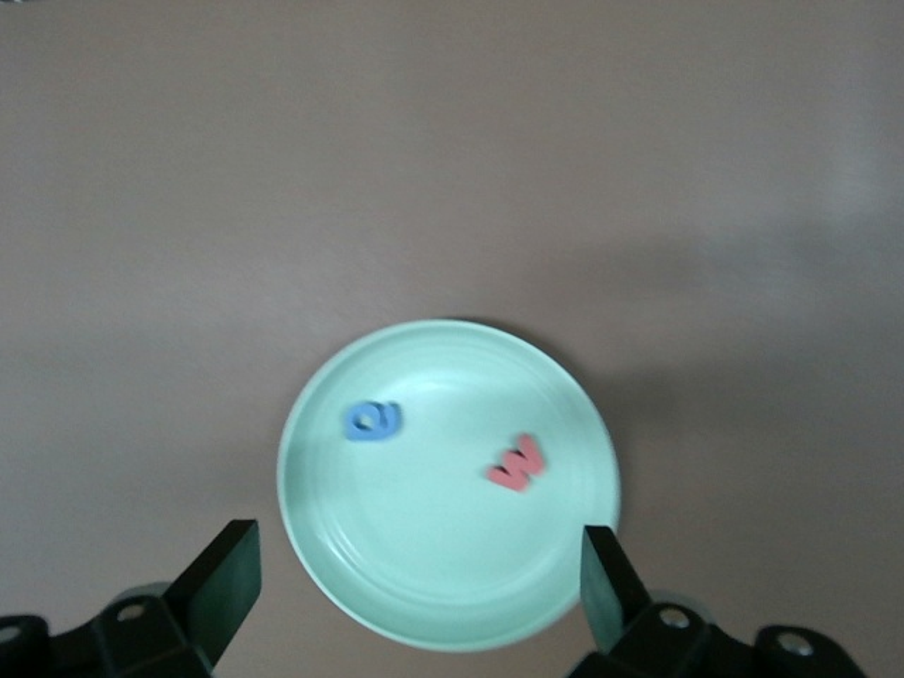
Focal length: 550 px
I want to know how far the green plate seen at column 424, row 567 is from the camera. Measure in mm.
347 mm.
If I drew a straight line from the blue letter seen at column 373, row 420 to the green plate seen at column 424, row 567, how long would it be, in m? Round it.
0.10 m.
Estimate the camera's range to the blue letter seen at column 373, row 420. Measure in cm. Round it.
34 cm.
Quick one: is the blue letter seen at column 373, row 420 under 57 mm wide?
Yes.
